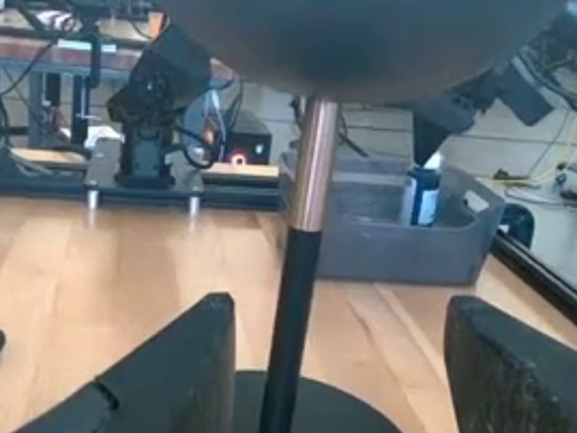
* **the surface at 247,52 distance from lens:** 242 mm
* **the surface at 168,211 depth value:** 755 mm
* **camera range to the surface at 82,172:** 800 mm
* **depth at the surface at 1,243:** 614 mm
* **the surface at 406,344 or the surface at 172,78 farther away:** the surface at 172,78
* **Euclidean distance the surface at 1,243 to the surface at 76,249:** 68 mm
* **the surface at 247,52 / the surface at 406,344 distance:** 344 mm
